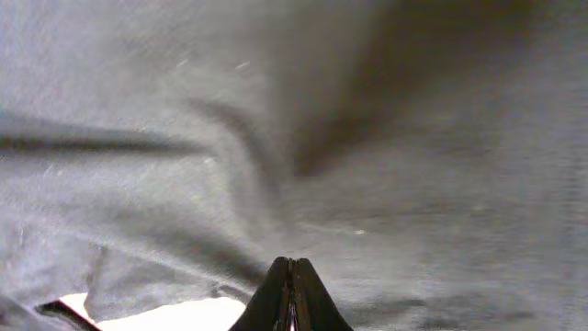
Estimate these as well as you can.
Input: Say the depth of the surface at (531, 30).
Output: 72 mm
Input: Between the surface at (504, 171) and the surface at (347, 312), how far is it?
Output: 107 mm
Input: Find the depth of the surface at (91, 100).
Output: 116 mm
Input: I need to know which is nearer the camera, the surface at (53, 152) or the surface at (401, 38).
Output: the surface at (401, 38)
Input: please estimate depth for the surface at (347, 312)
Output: 158 mm
